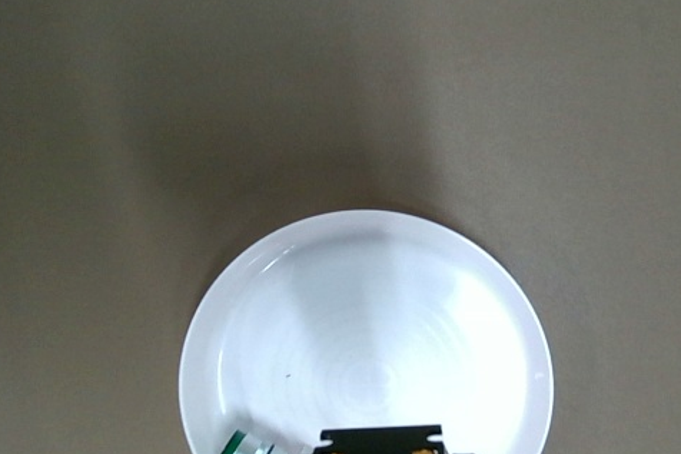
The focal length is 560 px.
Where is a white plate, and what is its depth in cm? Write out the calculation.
Location: (359, 318)
Endpoints: (181, 364), (549, 356)
Span in pixels = sqrt((549 - 181)^2 + (364 - 356)^2) = 368 px
Actual span ≈ 18.2 cm
Depth = focal length * actual span / span in pixels = 560 * 18.2 / 368 = 27.7 cm
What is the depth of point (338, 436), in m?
0.154
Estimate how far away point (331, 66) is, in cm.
26.3
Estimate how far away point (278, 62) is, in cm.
26.2
